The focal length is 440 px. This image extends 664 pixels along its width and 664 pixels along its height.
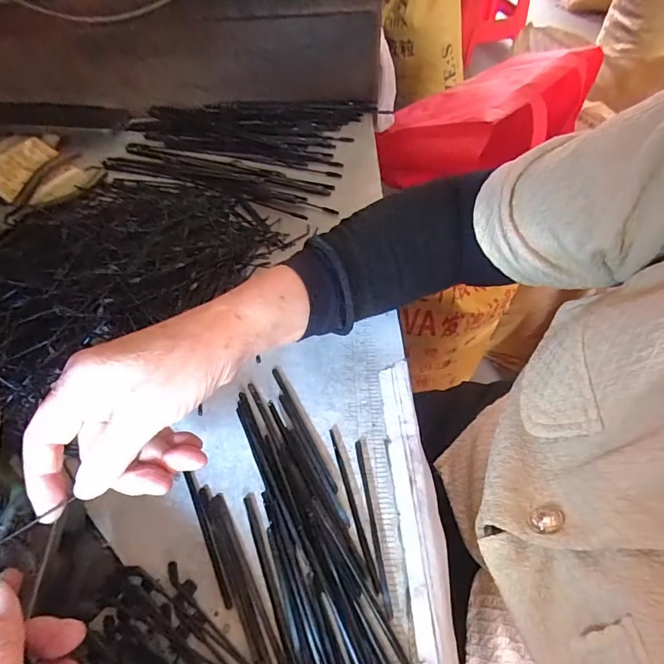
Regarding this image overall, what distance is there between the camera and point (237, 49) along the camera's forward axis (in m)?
0.486

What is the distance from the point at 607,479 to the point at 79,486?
0.845 feet

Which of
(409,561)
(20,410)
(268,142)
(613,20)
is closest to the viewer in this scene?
(409,561)

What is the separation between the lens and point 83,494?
0.221 metres

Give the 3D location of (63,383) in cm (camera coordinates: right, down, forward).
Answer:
(-13.3, 2.5, 21.6)

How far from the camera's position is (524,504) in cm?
24.4

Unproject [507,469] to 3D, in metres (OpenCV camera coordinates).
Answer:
(0.105, 0.082, 0.262)

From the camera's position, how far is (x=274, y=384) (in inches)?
12.69

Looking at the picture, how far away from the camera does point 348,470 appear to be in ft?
0.930

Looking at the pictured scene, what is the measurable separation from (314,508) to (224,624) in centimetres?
7.6

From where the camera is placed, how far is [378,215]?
1.039ft

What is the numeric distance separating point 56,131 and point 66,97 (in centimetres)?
6.5

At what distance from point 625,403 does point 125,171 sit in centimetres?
48.9

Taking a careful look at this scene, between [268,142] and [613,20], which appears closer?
[268,142]

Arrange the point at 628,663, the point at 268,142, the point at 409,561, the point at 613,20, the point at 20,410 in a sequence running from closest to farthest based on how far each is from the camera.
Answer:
the point at 628,663 → the point at 409,561 → the point at 20,410 → the point at 268,142 → the point at 613,20

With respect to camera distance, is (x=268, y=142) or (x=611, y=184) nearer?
(x=611, y=184)

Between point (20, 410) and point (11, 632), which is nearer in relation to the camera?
point (11, 632)

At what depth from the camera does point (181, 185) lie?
44.8 centimetres

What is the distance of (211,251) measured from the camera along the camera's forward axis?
0.378 metres

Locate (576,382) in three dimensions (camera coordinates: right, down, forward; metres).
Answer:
(0.130, 0.027, 0.233)

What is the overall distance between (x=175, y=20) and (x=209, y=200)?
0.591 feet

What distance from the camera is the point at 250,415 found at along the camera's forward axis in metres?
0.305

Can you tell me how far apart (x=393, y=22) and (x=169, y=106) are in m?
1.062
